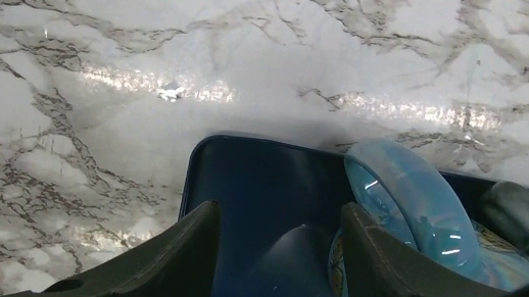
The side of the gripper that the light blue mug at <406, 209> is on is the right.
